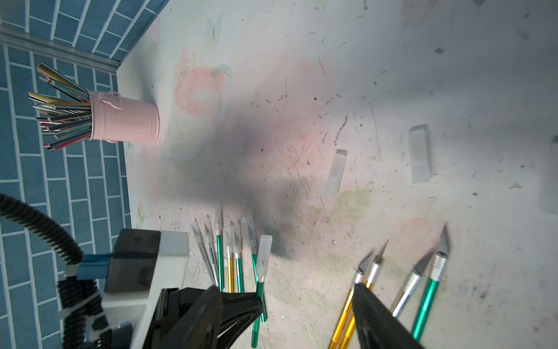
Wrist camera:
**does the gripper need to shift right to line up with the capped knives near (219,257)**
No

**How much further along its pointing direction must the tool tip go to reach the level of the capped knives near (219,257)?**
7.3 inches

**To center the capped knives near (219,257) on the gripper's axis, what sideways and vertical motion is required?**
Left by 4.3 inches and down by 6.9 inches

